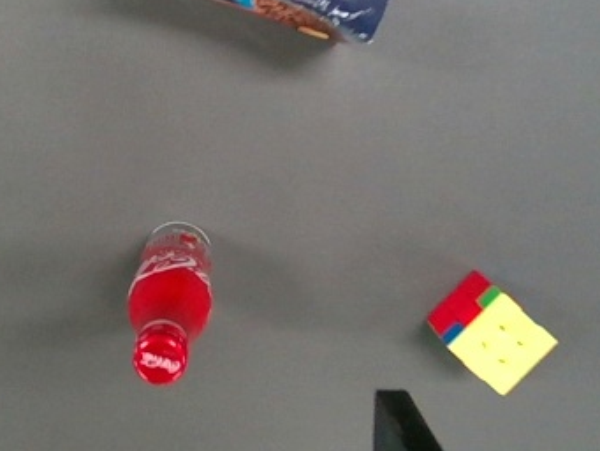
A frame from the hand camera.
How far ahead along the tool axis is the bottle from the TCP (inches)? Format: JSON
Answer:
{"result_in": 9.1}
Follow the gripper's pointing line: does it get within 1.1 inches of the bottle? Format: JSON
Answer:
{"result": false}
